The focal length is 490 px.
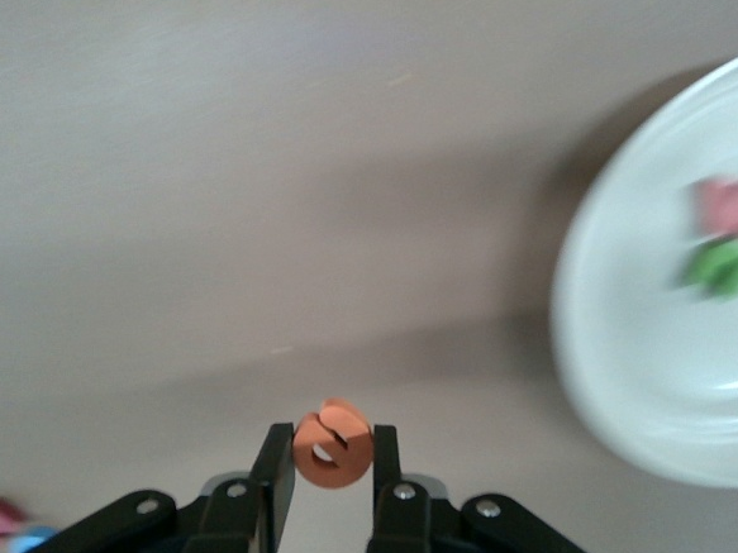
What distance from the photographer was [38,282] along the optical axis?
0.23 metres

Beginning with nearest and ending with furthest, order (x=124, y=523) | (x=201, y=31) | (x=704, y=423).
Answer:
(x=124, y=523), (x=201, y=31), (x=704, y=423)

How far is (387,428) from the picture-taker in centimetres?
15.3

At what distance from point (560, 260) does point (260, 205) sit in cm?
13.8

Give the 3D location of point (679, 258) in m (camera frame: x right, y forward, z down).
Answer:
(0.139, 0.218, -0.008)

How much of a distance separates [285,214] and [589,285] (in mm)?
137

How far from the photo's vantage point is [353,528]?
0.900 feet

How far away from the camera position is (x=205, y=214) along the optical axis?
0.719 ft

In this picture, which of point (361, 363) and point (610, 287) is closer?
point (610, 287)

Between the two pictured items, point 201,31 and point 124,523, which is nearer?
point 124,523

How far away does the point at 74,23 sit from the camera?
19.5cm

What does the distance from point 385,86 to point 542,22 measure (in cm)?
6.7

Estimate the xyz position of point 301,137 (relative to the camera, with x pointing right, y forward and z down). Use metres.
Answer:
(-0.029, 0.209, -0.059)

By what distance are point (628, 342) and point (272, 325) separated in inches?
6.62

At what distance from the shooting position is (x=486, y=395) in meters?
0.25

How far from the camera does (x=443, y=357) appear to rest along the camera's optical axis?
0.24 metres

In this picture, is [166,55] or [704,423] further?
[704,423]

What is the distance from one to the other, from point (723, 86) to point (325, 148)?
156 mm

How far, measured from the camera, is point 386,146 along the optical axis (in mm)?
210

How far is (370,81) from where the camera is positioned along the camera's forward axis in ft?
0.66

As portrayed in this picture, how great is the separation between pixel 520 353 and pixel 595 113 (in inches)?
4.48

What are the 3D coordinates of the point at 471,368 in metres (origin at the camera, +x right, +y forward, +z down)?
(0.051, 0.242, 0.046)

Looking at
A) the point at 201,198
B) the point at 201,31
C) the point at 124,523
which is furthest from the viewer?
the point at 201,198
